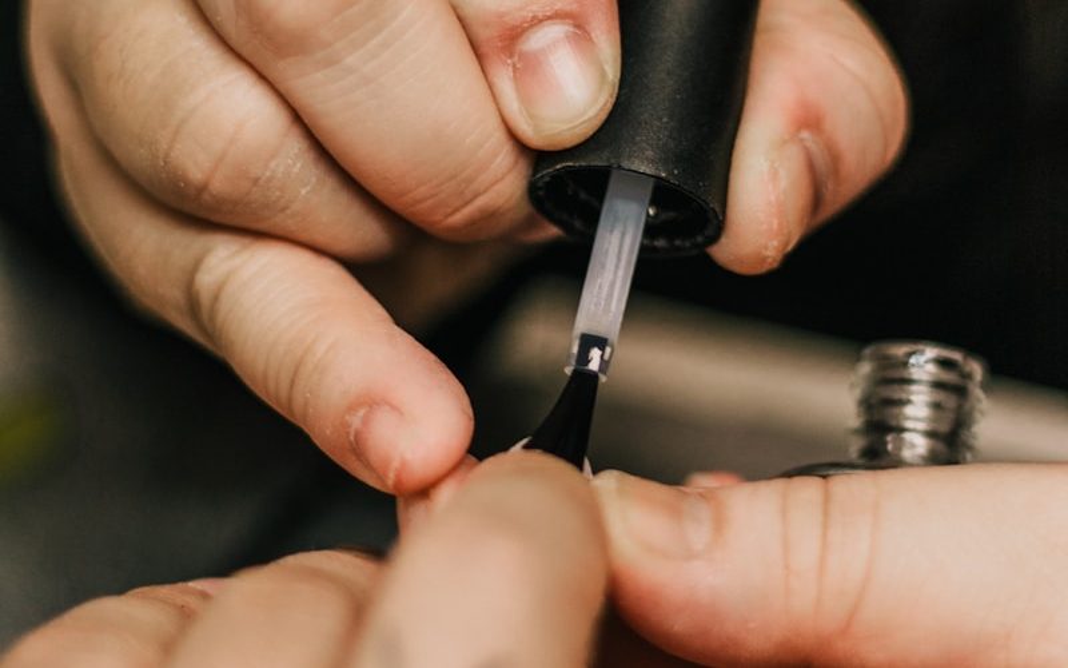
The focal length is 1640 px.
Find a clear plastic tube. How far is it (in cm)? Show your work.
Position in the image: (609, 271)
Edges: (588, 368), (633, 173)
Size in the image = sqrt((633 - 588)^2 + (368 - 173)^2) = 200 px
True size ≈ 1.7 cm
Distance from the camera = focal length * true size / size in the image = 1640 * 1.7 / 200 = 13.9 cm
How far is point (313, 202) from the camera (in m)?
0.151
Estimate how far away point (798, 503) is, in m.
0.127
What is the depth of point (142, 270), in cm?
16.7
